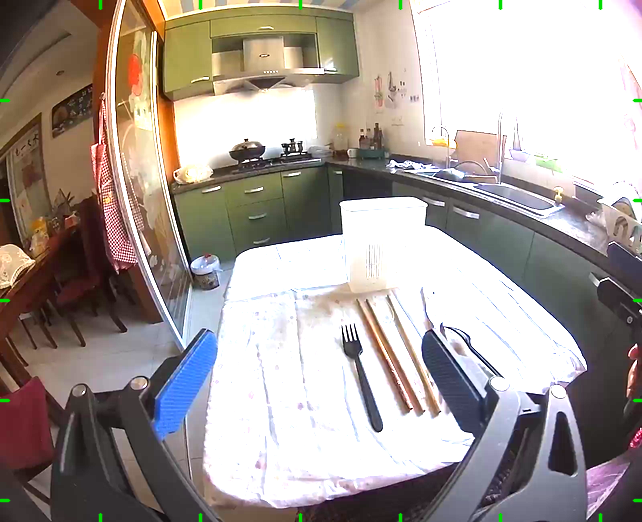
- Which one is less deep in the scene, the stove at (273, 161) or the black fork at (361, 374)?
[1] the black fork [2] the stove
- [1]
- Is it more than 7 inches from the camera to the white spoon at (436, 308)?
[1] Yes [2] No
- [1]
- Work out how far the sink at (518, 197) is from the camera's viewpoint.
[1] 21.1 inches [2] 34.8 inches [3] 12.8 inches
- [2]
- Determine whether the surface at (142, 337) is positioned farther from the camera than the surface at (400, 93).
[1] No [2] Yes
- [1]
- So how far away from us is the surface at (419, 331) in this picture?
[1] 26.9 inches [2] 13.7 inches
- [2]
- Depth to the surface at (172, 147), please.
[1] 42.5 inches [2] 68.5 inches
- [2]
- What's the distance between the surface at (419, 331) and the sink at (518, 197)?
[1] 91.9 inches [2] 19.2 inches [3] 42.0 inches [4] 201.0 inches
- [3]
